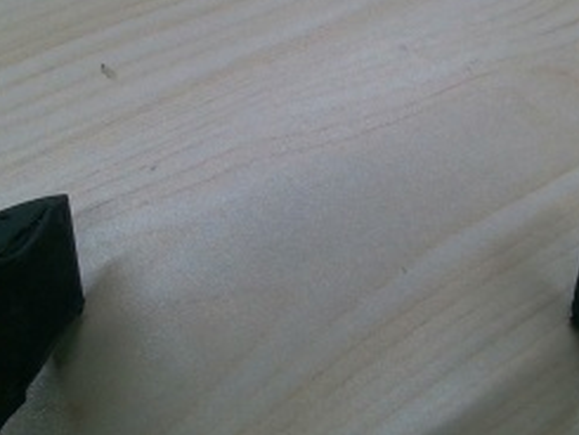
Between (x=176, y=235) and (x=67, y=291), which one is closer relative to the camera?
(x=67, y=291)

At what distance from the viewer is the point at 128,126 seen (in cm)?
11.3

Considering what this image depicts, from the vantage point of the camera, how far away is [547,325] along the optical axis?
0.096m

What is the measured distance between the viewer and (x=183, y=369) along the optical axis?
92 millimetres

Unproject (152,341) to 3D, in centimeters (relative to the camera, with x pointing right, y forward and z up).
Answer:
(-2.5, 9.4, -2.2)

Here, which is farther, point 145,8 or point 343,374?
point 145,8

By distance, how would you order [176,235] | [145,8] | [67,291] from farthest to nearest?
[145,8], [176,235], [67,291]

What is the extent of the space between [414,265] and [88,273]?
2.48 inches

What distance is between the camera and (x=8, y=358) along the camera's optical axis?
2.65 inches

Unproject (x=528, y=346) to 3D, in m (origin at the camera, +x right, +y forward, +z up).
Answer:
(0.043, 0.094, -0.023)

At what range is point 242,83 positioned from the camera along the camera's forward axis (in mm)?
117

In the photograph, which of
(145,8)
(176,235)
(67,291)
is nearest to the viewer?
(67,291)

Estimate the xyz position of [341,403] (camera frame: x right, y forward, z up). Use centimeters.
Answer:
(0.9, 9.0, -3.2)

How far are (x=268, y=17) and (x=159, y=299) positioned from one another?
2.90 inches

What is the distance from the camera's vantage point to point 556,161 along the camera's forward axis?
0.361 ft

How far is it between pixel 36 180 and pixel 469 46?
10.4 centimetres

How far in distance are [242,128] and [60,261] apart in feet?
0.161

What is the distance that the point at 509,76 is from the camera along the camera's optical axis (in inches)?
4.69

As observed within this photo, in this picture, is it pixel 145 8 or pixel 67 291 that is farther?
pixel 145 8

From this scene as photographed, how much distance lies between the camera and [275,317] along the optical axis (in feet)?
0.314

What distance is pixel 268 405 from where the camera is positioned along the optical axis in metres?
0.090
